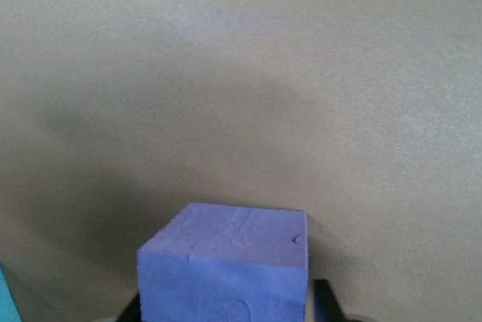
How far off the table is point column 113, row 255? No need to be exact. about 0 centimeters
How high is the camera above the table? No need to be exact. about 16 centimeters
